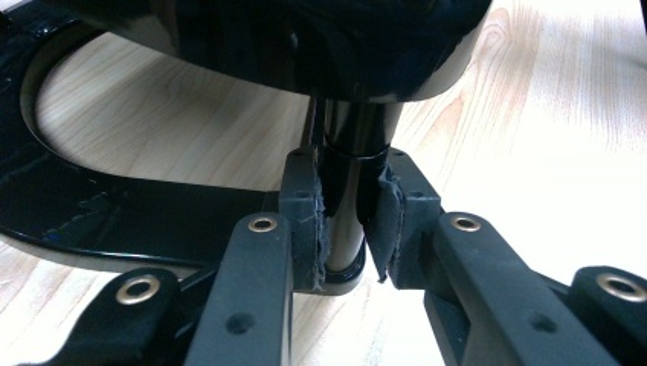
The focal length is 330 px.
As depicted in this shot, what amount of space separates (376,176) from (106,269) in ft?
0.34

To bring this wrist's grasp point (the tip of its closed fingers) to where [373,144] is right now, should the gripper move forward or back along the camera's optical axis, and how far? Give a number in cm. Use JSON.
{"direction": "back", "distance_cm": 2.7}

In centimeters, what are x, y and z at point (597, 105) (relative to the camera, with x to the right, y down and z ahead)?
(18.5, -5.2, 22.2)

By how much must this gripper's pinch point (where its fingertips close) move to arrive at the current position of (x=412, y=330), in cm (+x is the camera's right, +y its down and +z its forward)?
(2.5, 5.5, 1.7)

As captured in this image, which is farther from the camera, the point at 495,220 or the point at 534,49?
the point at 534,49

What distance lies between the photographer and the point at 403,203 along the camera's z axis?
8.1 centimetres

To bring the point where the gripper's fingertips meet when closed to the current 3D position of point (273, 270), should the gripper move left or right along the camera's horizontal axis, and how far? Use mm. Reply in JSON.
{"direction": "left", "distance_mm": 19}

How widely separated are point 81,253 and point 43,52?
0.16 metres

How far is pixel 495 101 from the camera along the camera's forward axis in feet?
0.71

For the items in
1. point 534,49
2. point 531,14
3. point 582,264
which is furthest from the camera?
point 531,14

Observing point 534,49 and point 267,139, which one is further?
point 534,49

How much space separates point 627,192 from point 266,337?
21.7 centimetres

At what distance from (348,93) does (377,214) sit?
0.148ft

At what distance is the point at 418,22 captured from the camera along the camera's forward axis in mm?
60

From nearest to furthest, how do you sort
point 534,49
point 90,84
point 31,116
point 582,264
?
point 582,264 → point 31,116 → point 90,84 → point 534,49

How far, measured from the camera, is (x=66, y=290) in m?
0.13

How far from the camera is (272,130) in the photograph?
0.19 metres

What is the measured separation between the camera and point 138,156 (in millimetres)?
171

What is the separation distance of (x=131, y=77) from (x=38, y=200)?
4.35 inches

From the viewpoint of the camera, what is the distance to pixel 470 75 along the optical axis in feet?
0.76

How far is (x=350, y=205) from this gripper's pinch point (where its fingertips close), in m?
0.02

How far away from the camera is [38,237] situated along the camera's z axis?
0.12 m

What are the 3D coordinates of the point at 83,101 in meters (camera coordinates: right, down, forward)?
(-0.142, -0.048, 0.194)

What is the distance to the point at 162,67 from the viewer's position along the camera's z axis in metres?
0.22

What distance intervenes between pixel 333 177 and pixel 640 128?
0.770 ft

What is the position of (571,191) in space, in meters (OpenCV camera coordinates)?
(0.132, 0.004, 0.175)

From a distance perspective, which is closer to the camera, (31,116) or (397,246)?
(397,246)
